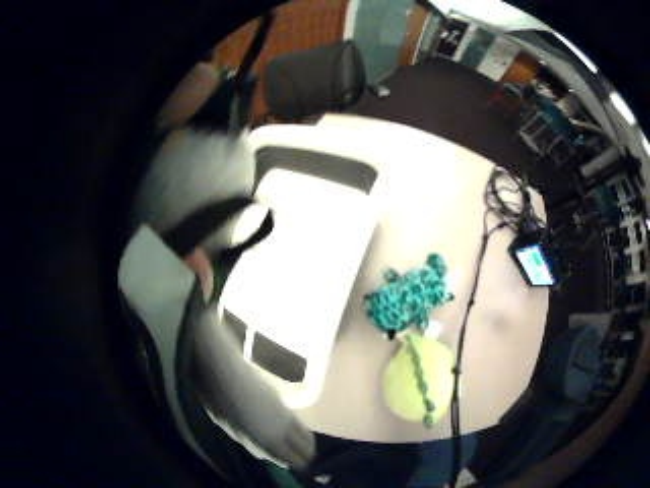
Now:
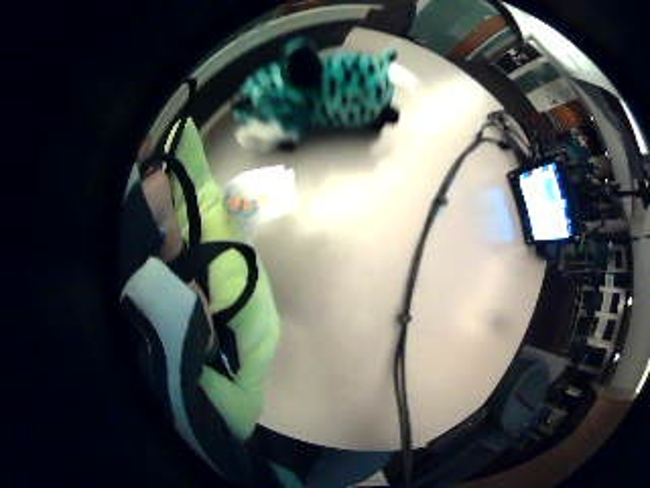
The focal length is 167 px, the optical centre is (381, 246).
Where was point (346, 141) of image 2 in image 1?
hidden
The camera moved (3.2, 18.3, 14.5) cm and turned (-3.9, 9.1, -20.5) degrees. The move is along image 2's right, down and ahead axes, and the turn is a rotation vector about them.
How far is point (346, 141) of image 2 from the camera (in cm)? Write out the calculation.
Match in image 1: hidden, so can't triangulate
Depth by eye ~ 15.9 cm
